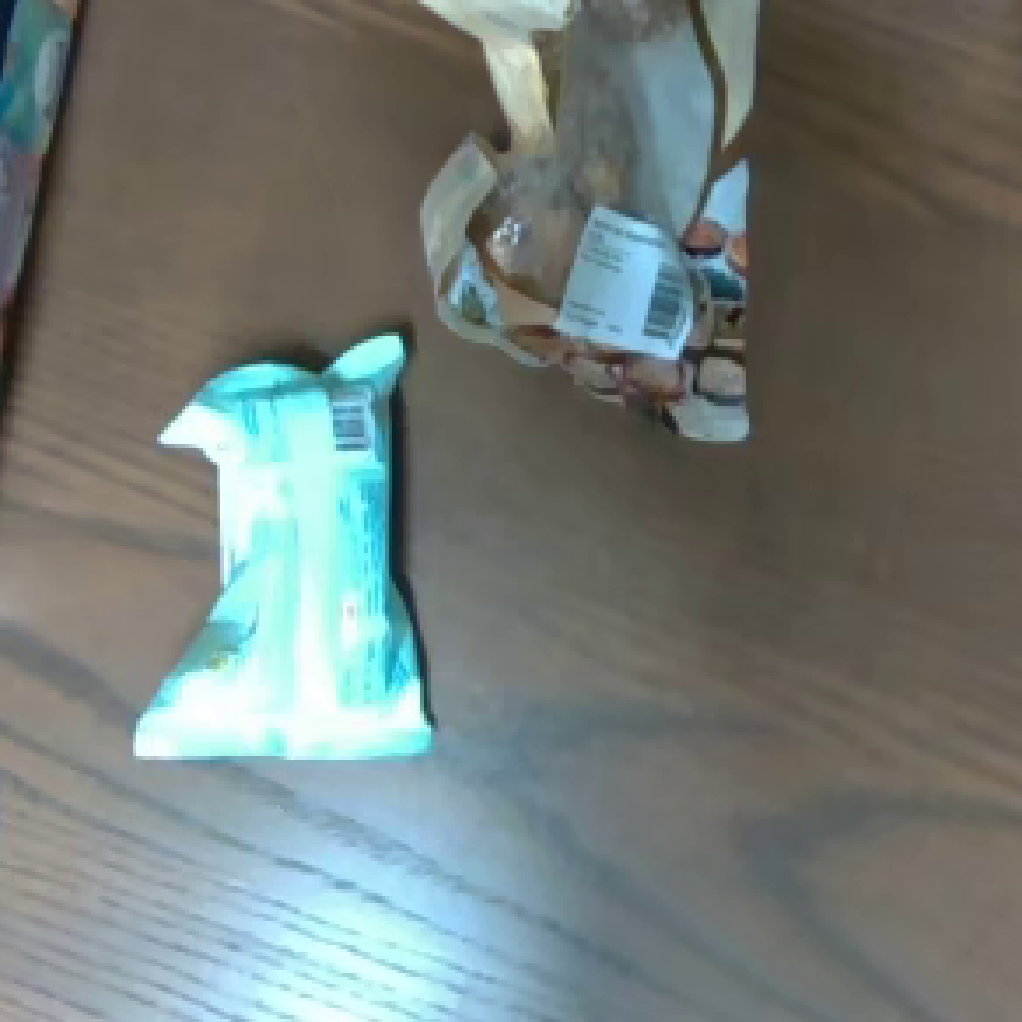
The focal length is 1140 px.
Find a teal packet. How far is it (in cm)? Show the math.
Location: (295, 687)
Edge pixels: (281, 365), (281, 754)
Apparent size = 754 − 365 = 389 px
True size ≈ 11.6 cm
Distance from the camera = focal length × true size / apparent size = 1140 × 11.6 / 389 = 34.0 cm
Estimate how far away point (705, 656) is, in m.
0.366
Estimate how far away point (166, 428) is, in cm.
34.5
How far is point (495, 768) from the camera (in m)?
0.360
